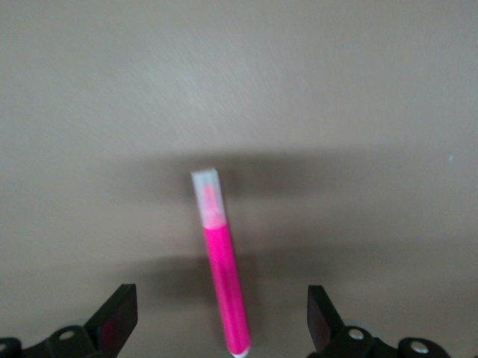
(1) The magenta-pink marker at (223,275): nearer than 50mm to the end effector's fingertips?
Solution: Yes
